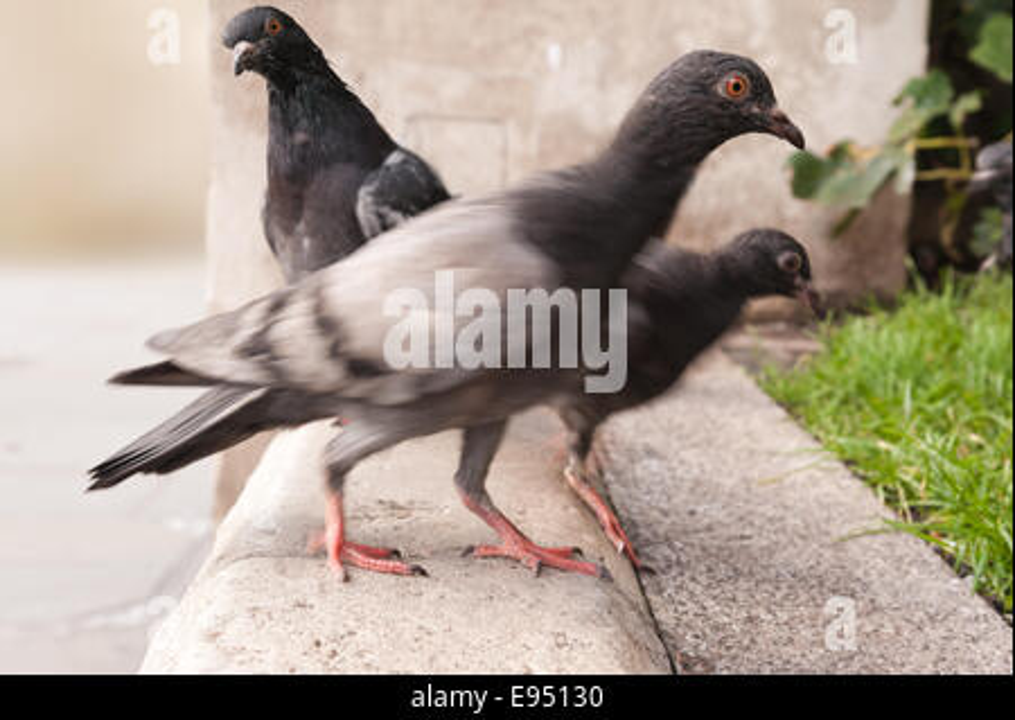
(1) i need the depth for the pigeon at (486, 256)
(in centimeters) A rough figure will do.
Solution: 65 cm.
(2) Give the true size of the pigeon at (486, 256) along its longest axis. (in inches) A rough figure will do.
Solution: 12 in.
